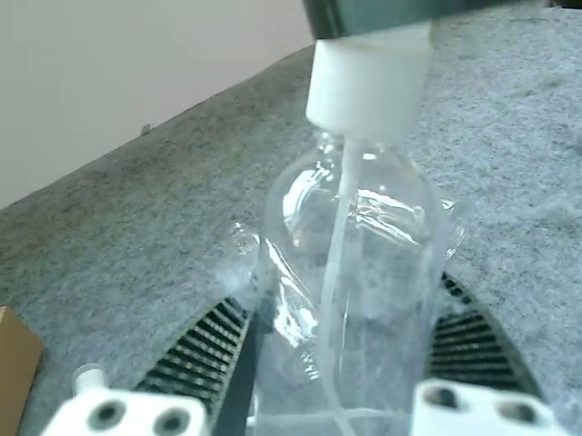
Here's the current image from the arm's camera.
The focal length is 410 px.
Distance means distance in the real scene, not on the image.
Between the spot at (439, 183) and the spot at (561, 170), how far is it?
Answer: 8.7 cm
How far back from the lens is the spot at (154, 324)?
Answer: 26.7 cm
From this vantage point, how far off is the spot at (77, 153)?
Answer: 41.8 cm
